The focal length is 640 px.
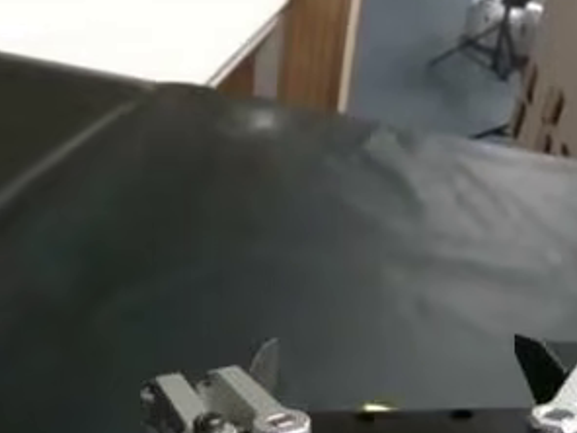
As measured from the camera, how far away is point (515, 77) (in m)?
3.341

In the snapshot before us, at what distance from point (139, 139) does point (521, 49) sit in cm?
353.7

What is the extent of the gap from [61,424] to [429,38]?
380.4 cm

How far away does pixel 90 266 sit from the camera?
36.9 centimetres

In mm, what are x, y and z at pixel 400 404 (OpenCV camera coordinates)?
(53, 88, 297)

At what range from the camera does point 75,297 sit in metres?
0.346

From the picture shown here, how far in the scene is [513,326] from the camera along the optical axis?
35.1 cm

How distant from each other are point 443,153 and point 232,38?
0.355 metres

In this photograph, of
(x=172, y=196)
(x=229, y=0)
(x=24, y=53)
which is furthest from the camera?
(x=229, y=0)

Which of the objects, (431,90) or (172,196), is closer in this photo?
(172,196)

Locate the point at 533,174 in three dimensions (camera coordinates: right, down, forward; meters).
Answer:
(0.205, -0.035, 0.512)

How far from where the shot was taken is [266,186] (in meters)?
0.458

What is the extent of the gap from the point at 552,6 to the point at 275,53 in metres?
0.858

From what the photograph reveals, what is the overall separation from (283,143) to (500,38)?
3.306 m

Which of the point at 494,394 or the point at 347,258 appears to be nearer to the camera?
the point at 494,394

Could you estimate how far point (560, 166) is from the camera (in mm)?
532

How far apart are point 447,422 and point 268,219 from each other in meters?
0.266

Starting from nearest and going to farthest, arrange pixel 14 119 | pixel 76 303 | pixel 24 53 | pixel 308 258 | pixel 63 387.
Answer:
pixel 63 387, pixel 76 303, pixel 308 258, pixel 14 119, pixel 24 53

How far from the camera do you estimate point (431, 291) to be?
371 mm

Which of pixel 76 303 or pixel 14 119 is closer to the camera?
pixel 76 303

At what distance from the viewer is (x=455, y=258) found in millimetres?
402

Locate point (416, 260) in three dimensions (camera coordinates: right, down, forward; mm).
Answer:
(81, 28, 397)

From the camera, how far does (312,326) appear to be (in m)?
0.340
